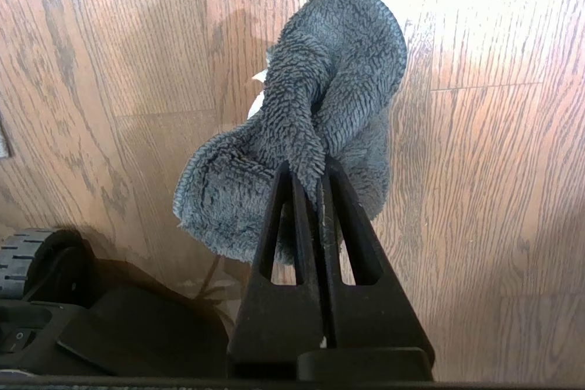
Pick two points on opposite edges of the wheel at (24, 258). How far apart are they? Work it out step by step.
Actual size ≈ 6.4 cm
Endpoints: (7, 238), (40, 277)
Size in the image = √((40 - 7)² + (277 - 238)²) = 51 px
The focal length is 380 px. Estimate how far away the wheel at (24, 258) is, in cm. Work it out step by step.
Depth = focal length × actual size / size in the image = 380 × 6.4 / 51 = 47.7 cm
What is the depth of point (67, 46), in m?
0.436
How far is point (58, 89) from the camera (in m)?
0.457
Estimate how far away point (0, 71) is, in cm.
45.1
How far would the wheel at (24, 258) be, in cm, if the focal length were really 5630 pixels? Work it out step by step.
Depth = focal length × actual size / size in the image = 5630 × 6.4 / 51 = 706.5 cm
